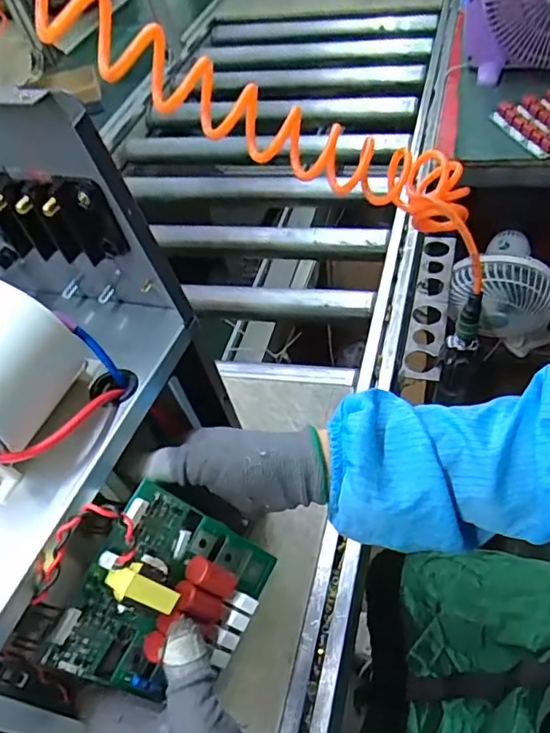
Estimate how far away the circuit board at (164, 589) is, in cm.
34.2
